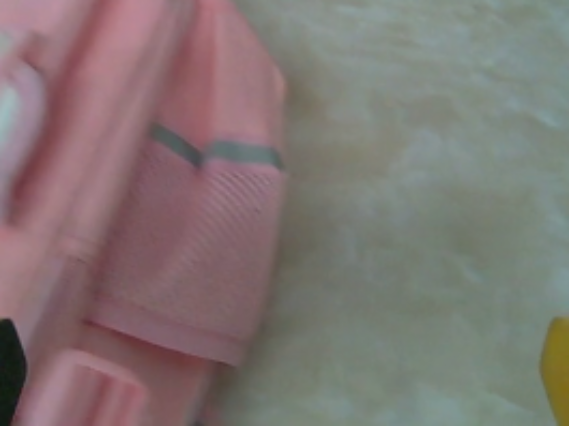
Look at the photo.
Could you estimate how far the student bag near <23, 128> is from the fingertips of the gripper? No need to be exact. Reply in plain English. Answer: Distance is 137 millimeters.
